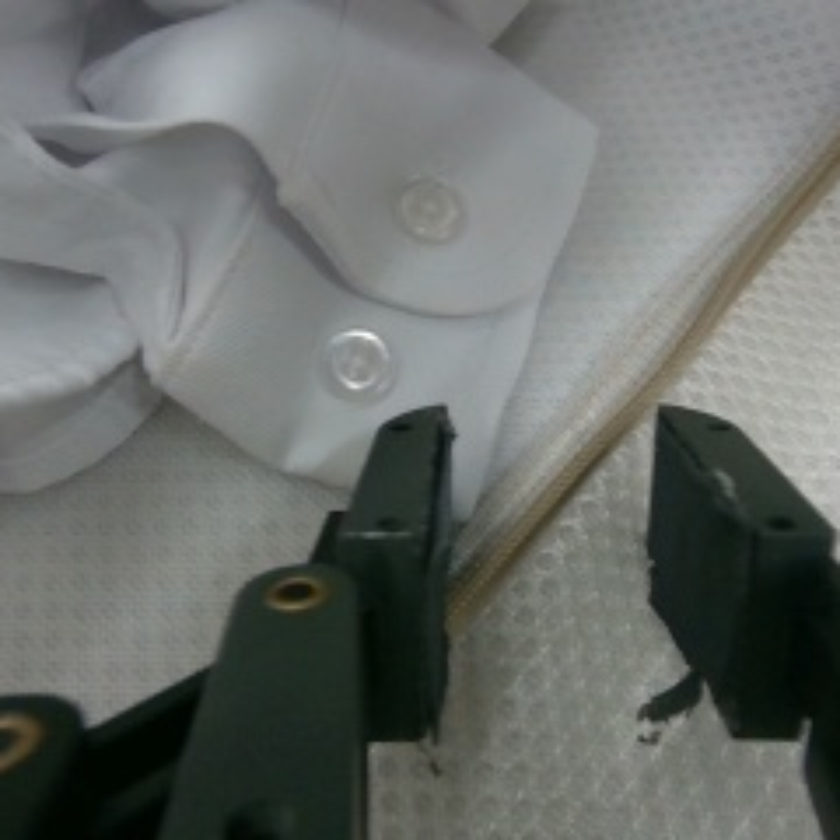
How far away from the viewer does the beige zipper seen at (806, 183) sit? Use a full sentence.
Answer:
The z-distance from the camera to the beige zipper seen at (806, 183) is 6.0 in.
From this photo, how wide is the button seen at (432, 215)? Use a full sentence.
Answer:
From the image, the width of the button seen at (432, 215) is estimated at 0.5 in.
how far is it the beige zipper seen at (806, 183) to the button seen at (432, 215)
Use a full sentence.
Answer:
The Euclidean distance from the beige zipper seen at (806, 183) to the button seen at (432, 215) measures 3.0 in.
